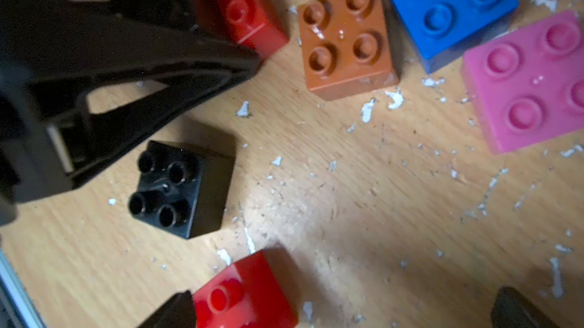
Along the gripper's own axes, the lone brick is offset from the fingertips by 6 centimetres to the left, 1 centimetre up and 4 centimetres forward.
